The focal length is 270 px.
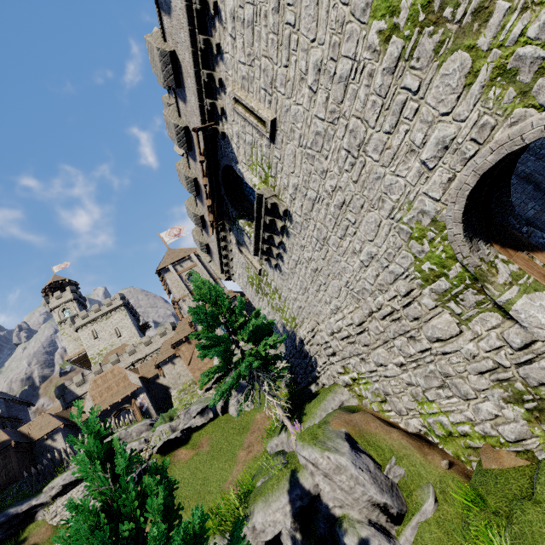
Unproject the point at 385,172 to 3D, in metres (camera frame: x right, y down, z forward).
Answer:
(2.64, -2.34, 6.37)

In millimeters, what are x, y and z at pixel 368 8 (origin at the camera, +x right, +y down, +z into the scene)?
(1772, -4889, 5039)

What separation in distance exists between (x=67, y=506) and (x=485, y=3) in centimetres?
959

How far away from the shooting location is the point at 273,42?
282 inches

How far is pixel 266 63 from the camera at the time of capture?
7754 millimetres

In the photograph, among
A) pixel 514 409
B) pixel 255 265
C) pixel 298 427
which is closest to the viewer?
pixel 514 409

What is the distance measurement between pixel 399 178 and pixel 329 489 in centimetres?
822

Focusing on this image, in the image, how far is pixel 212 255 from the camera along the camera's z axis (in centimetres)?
2178

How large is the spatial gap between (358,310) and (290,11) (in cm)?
858

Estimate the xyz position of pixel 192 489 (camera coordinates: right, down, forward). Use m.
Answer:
(-4.80, 12.92, 16.25)

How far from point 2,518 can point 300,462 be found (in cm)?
2667

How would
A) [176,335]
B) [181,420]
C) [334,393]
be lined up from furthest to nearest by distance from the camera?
[176,335] → [181,420] → [334,393]

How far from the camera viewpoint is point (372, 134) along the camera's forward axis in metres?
6.17

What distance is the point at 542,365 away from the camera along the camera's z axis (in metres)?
5.21

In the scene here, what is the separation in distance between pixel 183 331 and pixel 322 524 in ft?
103

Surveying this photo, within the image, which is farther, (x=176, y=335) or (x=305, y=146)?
(x=176, y=335)

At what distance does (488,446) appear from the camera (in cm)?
661

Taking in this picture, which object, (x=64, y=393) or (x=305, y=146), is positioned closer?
(x=305, y=146)

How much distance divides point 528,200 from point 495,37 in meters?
8.37

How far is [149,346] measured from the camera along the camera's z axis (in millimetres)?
51438

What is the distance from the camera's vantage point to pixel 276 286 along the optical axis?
595 inches

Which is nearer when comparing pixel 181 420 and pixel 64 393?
pixel 181 420

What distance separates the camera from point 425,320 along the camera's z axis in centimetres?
721
